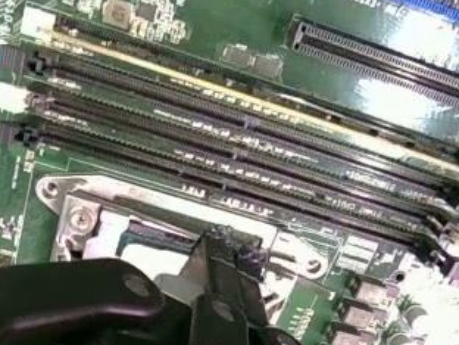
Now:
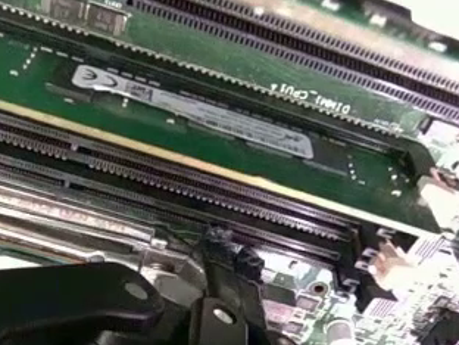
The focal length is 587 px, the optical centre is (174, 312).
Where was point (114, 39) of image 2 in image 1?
[269, 80]
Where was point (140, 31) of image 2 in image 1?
[290, 73]
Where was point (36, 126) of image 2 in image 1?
[207, 139]
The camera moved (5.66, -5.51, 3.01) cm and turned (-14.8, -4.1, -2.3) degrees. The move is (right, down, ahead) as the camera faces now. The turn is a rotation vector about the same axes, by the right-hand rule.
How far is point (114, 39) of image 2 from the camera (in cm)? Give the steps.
Match in image 1: (269, 80)
Lens distortion: small
Without the rotation = (269, 80) rotated by (14.8, 4.1, 2.3) degrees = (346, -120)
Shift in x = 346 - 114 = 232 px
Pixels from centre = 346 - 174 = 172 px
Depth = (focal length · move right - pixels from centre · move ahead) / shift = (587 · 5.66 - 172 · 3.01) / 232 = (3322.42 - 517.72) / 232 = 2804.7 / 232 = 12.1 cm
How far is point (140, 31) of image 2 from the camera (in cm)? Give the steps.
Match in image 1: (290, 73)
Lens distortion: small
Without the rotation = (290, 73) rotated by (14.8, 4.1, 2.3) degrees = (372, -130)
Shift in x = 372 - 140 = 232 px
Pixels from centre = 372 - 174 = 198 px
Depth = (focal length · move right - pixels from centre · move ahead) / shift = (587 · 5.66 - 198 · 3.01) / 232 = (3322.42 - 595.98) / 232 = 2726.44 / 232 = 11.8 cm
